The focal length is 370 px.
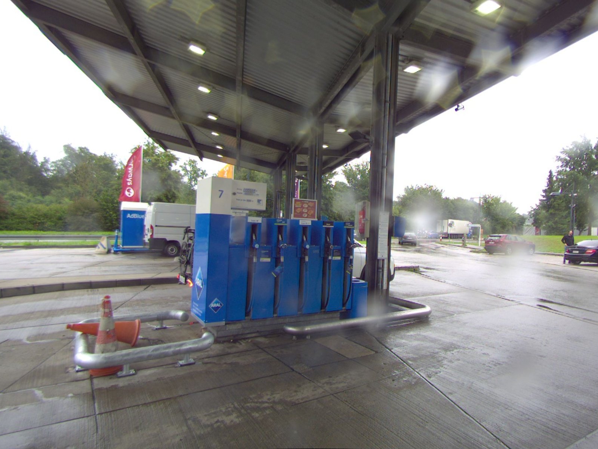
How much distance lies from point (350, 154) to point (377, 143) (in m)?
13.6

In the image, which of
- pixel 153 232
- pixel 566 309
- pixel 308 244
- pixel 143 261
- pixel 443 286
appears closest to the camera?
pixel 308 244

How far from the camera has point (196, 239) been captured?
4.90m

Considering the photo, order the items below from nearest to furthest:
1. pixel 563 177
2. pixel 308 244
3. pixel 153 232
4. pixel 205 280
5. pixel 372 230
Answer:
pixel 205 280 → pixel 308 244 → pixel 372 230 → pixel 153 232 → pixel 563 177

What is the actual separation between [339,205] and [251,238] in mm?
54553

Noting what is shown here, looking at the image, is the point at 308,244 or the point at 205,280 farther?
the point at 308,244

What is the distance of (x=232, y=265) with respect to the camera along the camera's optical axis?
480 centimetres

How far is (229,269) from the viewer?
4.80 metres

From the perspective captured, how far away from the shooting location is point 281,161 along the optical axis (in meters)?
21.9

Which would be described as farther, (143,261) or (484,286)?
(143,261)

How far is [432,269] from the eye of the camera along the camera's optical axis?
13.3 m

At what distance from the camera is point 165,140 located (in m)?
22.8

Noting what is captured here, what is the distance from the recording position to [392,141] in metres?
6.51

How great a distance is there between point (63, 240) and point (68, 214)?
704 inches

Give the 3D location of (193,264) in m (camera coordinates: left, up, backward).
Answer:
(1.30, -0.47, -4.59)

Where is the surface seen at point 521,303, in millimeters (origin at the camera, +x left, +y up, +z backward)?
(-4454, -1524, -7155)

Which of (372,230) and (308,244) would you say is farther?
(372,230)

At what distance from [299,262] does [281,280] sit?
416 mm

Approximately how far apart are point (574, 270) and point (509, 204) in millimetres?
62526

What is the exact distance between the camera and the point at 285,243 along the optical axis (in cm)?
545

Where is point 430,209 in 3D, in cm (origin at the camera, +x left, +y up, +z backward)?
(-2694, 293, -7401)

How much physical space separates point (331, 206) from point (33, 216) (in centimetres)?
3520

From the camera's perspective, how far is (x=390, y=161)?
258 inches
